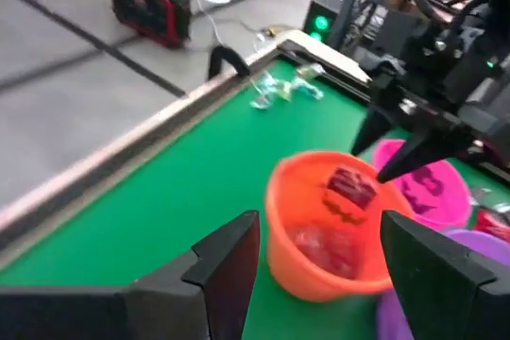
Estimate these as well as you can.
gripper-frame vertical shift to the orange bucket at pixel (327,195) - 114 mm down.
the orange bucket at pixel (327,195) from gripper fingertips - 305 mm.
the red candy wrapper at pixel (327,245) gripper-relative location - 30 mm to the right; 178 mm down; 260 mm forward.
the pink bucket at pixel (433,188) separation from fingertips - 429 mm.
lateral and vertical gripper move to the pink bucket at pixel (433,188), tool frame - 207 mm to the right; 133 mm down.
